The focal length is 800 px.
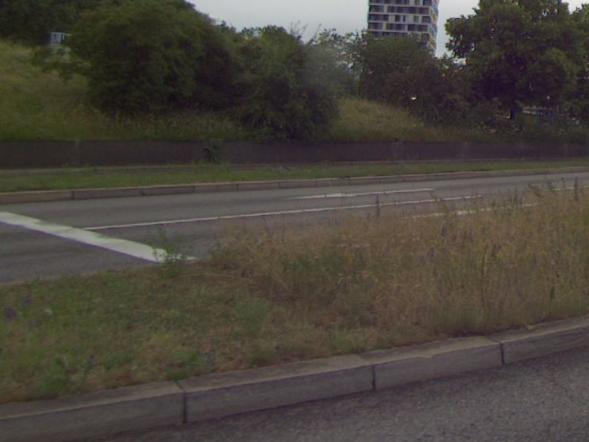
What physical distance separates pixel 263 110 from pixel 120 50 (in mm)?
5657

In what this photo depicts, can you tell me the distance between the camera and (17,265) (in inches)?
366

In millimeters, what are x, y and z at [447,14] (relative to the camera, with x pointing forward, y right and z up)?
(45891, 8871, 11663)

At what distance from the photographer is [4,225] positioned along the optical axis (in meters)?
11.7

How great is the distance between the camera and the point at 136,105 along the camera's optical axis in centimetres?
3003

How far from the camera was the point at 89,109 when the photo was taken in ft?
96.2

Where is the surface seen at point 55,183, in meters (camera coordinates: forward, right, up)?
(15.77, -4.23, 0.72)

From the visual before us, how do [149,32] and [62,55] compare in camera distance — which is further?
[62,55]

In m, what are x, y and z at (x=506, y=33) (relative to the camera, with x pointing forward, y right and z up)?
(42.60, 11.64, 9.89)

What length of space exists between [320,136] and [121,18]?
9.30 metres

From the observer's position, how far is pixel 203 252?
907 centimetres

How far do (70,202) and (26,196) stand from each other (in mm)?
844

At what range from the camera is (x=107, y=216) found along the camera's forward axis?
13.0 m

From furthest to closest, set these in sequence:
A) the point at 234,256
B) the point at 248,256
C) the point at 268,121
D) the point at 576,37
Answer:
the point at 576,37, the point at 268,121, the point at 234,256, the point at 248,256

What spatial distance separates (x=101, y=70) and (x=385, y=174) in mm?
12407

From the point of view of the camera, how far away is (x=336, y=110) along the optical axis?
33208mm

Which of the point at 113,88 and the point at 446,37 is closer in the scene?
the point at 113,88

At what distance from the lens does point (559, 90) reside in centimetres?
5369

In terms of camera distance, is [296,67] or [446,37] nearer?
[296,67]

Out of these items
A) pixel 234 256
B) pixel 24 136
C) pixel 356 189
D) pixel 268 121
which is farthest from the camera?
pixel 268 121

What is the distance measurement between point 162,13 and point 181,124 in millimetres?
3845

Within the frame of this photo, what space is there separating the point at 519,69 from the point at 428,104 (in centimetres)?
690

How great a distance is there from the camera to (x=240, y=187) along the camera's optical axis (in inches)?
686
